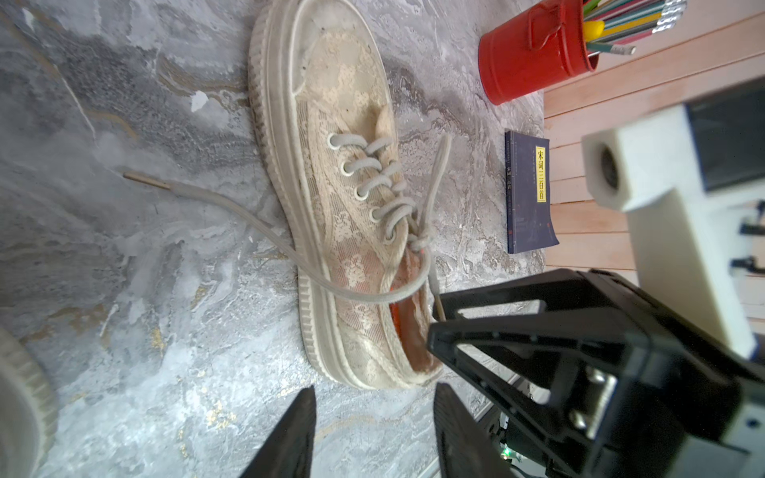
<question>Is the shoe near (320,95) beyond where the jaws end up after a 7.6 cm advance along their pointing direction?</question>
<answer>yes</answer>
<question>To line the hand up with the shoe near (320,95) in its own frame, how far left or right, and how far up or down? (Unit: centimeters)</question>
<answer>left: 3.3 cm, up: 9.0 cm</answer>
